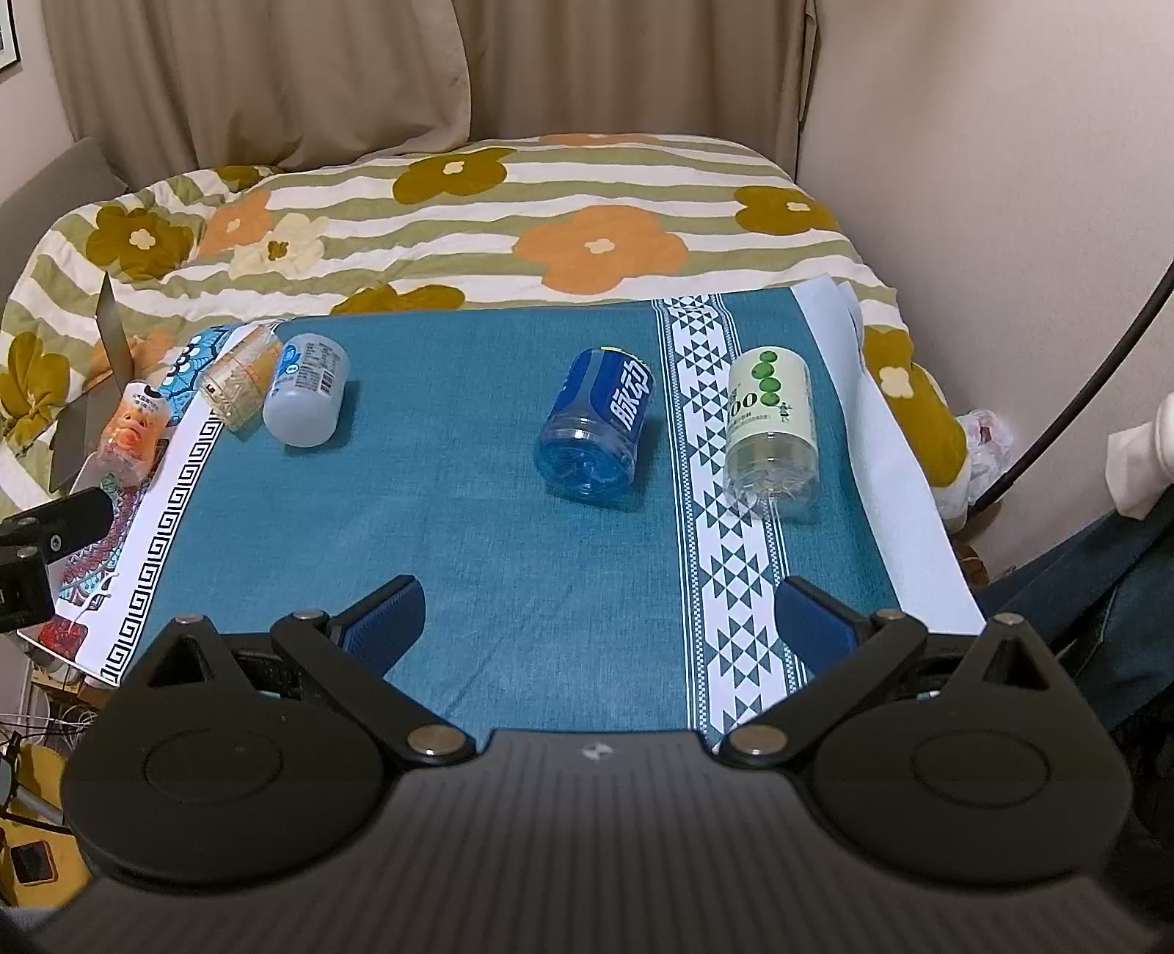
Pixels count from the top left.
> What would the blue cup seen at (599, 426) measure tip to tip? Tell me briefly.
10.4 cm end to end.
> how far is the blue cup seen at (599, 426) from the pink-orange cup seen at (133, 434) in real life
Answer in a sentence.
It comes to 40.4 cm.
> Determine the distance from the white-green cup seen at (771, 434) to the white-blue cup seen at (307, 401). Tell me briefly.
Estimated: 32.2 cm.
> How wide does the hand have to open to take the blue cup seen at (599, 426)? Tell me briefly.
Around 5.8 cm, I'd say.
> In this picture, how far from the camera is the white-green cup seen at (771, 434)? Tell me briefly.
32.1 cm, roughly.
> What's the distance between the teal cloth seen at (456, 456) and the flowered striped quilt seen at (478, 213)? Answer in a sentence.
I get 75.5 cm.
